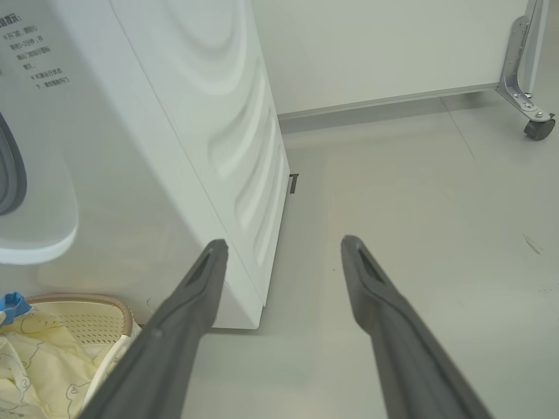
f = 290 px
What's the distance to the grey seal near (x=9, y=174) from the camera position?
The depth is 29.6 centimeters.
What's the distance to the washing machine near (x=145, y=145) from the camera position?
The depth is 23.4 centimeters.
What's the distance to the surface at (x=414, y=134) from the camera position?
The depth is 75.9 centimeters.
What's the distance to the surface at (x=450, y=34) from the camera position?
The depth is 62.8 centimeters.
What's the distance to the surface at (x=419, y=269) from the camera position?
The depth is 49.0 centimeters.
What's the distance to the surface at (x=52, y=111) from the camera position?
The depth is 21.0 centimeters.
